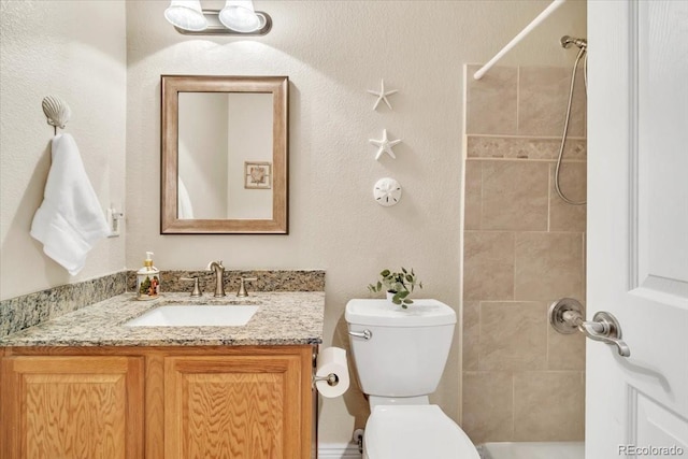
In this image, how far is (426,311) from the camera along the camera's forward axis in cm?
176

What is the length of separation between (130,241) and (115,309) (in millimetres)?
486

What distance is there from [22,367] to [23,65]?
35.7 inches

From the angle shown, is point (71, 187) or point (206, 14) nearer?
point (71, 187)

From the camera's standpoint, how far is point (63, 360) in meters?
1.15

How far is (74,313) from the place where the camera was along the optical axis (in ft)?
4.82

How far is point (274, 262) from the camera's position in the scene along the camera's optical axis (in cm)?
196

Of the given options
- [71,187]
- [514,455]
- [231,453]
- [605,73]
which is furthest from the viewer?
[514,455]

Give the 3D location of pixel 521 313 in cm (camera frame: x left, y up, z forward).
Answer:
(-84, -40, 196)

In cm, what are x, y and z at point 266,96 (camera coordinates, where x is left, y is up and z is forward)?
(36, 62, 193)

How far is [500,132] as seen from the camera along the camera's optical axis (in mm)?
1959

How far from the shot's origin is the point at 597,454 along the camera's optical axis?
0.81 m

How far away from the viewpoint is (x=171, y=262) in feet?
6.40

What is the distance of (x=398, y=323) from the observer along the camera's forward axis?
5.46ft

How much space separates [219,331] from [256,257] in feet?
2.49

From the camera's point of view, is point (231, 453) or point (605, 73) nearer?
point (605, 73)

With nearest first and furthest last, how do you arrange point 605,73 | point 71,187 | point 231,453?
point 605,73
point 231,453
point 71,187

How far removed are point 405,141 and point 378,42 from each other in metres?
0.49

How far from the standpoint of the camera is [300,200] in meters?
1.96

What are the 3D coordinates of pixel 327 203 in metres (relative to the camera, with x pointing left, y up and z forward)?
(0.08, 0.12, 1.97)

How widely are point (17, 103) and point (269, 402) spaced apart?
118 cm

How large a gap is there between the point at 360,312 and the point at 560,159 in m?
1.18

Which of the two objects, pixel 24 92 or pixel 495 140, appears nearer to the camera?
pixel 24 92
